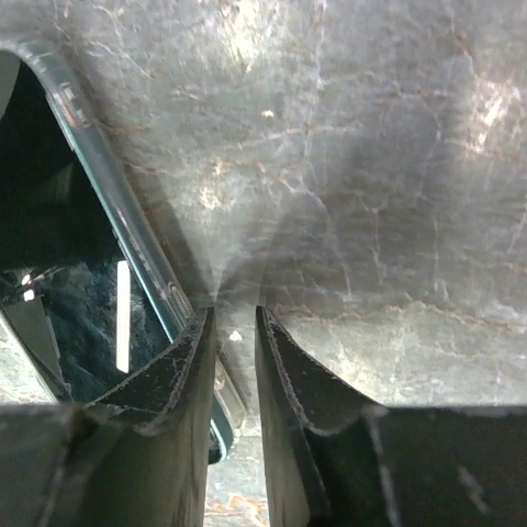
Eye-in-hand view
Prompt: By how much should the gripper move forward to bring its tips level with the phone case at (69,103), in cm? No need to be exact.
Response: 3

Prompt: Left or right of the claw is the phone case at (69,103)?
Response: left

